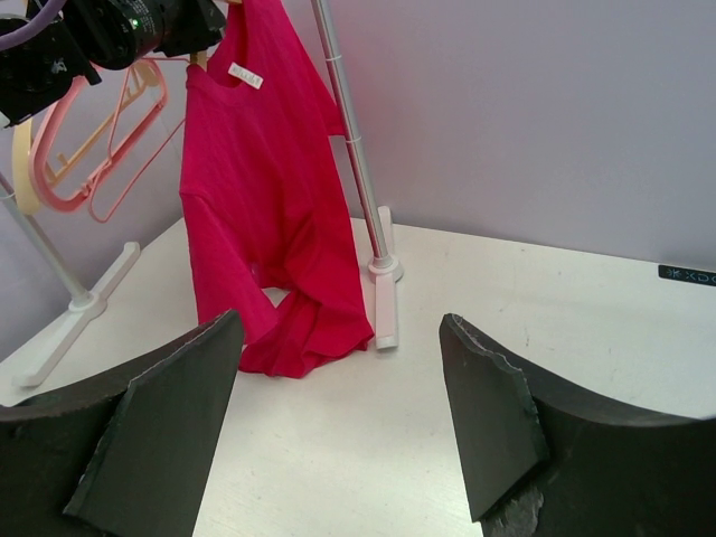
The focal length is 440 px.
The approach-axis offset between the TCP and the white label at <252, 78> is 400 mm.
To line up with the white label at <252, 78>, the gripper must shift left.
